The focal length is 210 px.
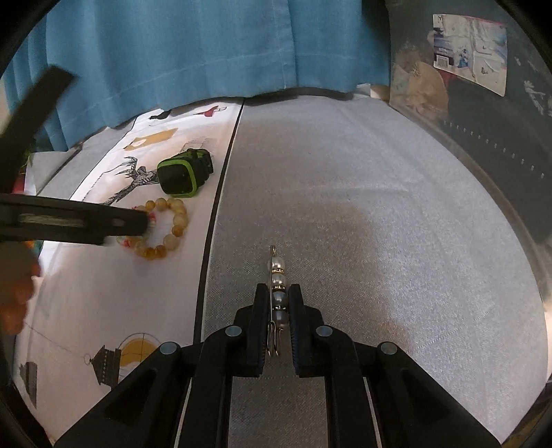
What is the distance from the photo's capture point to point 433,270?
0.13 m

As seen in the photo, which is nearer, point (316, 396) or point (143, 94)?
point (316, 396)

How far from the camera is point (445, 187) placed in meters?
0.19

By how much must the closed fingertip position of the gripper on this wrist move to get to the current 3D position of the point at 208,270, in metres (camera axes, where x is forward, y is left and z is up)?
(0.017, 0.050, 0.010)

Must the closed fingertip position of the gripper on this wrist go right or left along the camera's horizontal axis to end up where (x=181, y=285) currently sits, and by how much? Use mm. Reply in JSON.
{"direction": "left", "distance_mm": 69}

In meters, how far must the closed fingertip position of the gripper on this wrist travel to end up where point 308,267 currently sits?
0.03

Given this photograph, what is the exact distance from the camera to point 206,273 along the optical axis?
0.14 metres

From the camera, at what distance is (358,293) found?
12.7cm

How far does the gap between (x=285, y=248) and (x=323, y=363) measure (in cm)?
9.7

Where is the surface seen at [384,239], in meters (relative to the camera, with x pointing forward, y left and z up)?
(0.153, -0.085, -0.005)

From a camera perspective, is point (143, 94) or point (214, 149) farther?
point (143, 94)

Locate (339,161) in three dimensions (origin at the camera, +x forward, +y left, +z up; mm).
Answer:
(227, -73, 82)

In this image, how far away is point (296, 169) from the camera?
22.0cm

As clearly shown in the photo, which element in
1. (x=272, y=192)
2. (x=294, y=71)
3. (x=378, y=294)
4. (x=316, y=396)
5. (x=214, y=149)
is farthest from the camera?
(x=294, y=71)

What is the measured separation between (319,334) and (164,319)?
0.345 ft

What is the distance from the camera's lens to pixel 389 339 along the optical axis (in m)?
0.10

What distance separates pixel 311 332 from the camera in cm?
7.8

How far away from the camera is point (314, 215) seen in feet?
0.57

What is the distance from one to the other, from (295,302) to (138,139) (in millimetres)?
464

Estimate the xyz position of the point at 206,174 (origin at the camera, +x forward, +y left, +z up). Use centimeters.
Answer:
(20.3, 7.1, 6.0)

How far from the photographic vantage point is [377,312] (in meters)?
0.12

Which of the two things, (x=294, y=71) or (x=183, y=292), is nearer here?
(x=183, y=292)

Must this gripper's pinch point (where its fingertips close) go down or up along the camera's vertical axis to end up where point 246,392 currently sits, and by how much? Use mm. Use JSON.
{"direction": "down", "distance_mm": 51}

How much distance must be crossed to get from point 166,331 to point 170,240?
7.6 centimetres

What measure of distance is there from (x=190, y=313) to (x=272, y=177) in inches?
5.92

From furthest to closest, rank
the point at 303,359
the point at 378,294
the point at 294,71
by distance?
the point at 294,71 > the point at 378,294 > the point at 303,359

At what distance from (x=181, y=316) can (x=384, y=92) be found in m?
0.63
